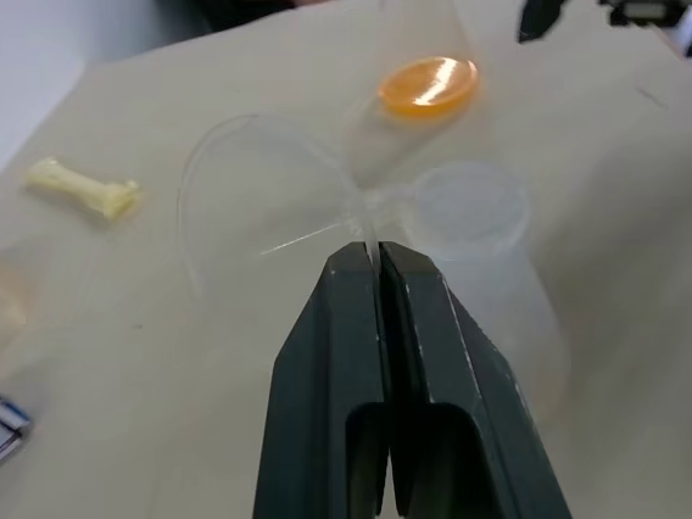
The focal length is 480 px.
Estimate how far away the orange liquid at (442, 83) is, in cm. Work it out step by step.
True size ≈ 9.4 cm
Endpoints: (382, 103), (477, 72)
Size in pixels = √((477 − 382)² + (103 − 72)²) = 100 px
Distance = focal length × true size / size in pixels = 480 × 9.4 / 100 = 45.1 cm
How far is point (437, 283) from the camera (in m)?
0.074
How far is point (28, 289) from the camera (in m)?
0.437
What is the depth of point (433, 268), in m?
0.078
